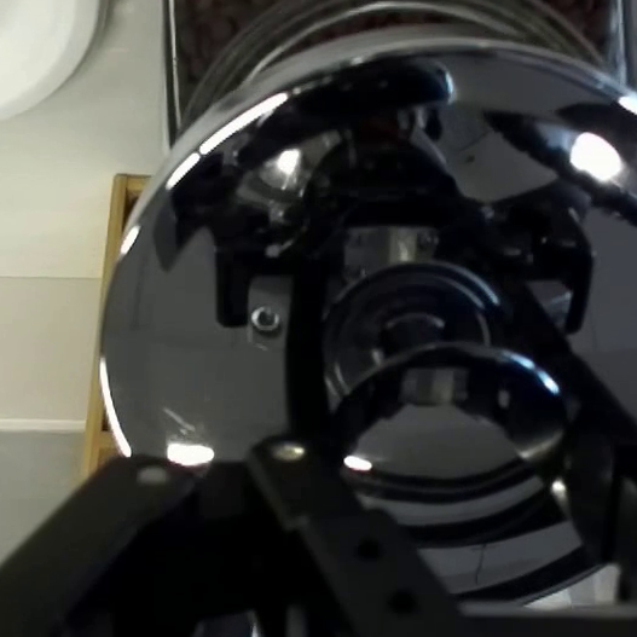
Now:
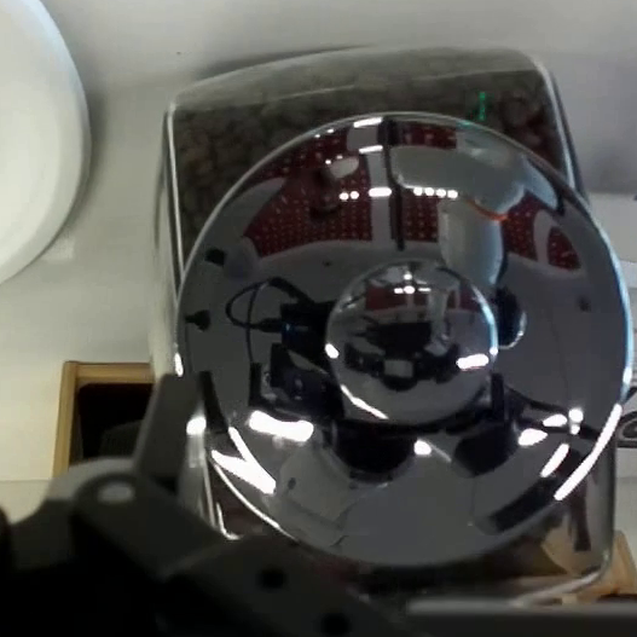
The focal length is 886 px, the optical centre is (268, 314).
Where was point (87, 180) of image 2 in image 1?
out of view
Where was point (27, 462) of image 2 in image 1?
[91, 263]
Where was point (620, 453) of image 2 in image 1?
out of view
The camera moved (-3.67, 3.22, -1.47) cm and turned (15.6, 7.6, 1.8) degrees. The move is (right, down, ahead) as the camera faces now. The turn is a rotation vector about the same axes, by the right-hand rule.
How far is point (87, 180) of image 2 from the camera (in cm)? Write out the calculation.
Same point in image 1: out of view, so can't triangulate
Depth by eye ≈ 39.0 cm
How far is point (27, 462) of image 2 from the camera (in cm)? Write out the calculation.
Same point in image 1: (91, 263)
Lens distortion: small
Without the rotation = (91, 263) rotated by (-15.6, -7.6, -1.8) degrees = (-39, 518)
Disparity in x = -39 - 27 = -66 px
Pixels from centre = -39 - 268 = -307 px
Depth = (focal length · move right - pixels from centre · move ahead) / disparity = (886 · (-3.67) - (-307) · (-1.47)) / (-66) = (-3251.62 - 451.29) / (-66) = -3702.91 / (-66) = 56.1 cm
